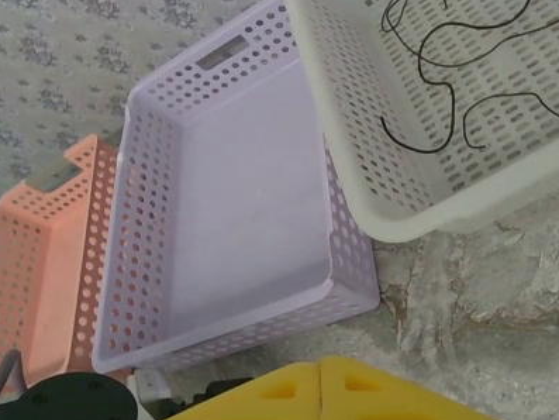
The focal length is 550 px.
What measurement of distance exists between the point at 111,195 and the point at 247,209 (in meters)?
0.177

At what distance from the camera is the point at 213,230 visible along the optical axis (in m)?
0.588

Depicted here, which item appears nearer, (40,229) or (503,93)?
(503,93)

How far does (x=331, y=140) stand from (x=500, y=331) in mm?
174

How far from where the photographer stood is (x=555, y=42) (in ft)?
1.363

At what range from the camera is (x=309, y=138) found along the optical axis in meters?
0.552

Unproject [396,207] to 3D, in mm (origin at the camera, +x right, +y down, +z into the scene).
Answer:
(78, -2, 363)

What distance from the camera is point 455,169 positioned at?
0.428m

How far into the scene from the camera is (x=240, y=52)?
60.8 cm

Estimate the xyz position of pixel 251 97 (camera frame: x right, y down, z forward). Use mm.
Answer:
(-32, -131, 638)

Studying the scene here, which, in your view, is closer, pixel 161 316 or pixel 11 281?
pixel 161 316

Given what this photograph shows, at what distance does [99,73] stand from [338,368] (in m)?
0.694

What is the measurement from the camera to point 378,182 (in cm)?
37.2

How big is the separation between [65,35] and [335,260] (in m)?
0.469

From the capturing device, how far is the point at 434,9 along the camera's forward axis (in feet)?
1.671

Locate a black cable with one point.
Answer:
[482,27]

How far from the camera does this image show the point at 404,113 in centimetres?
47.8

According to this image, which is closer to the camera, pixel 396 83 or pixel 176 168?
pixel 396 83
